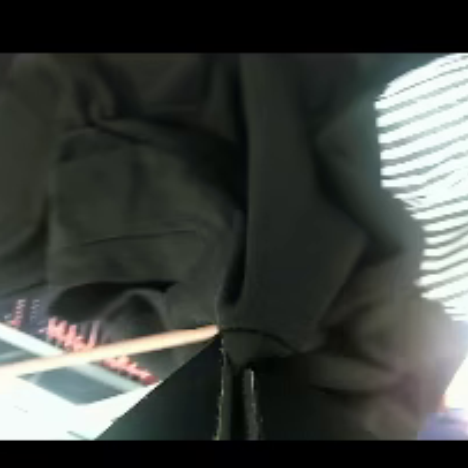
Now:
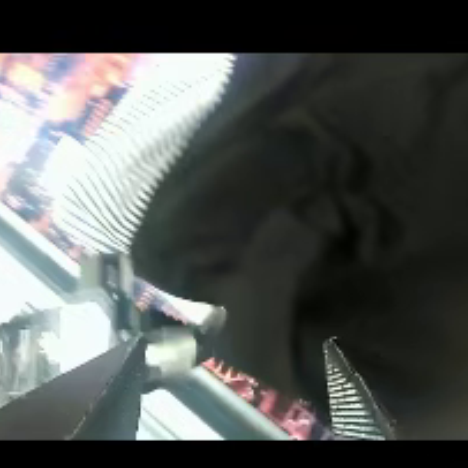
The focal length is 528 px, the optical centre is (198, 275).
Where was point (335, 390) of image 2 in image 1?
on the gripper
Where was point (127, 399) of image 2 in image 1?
on the gripper
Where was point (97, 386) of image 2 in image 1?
on the gripper
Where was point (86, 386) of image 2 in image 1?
on the gripper
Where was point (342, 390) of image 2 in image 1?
on the gripper
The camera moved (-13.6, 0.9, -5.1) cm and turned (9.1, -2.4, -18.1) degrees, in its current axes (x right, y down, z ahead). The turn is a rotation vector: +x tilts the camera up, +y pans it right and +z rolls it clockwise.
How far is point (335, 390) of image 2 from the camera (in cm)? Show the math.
Match in image 1: it moves with the camera, so can't triangulate
Depth ≈ 15.6 cm
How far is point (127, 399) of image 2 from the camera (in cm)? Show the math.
Match in image 1: it moves with the camera, so can't triangulate
Depth ≈ 14.9 cm
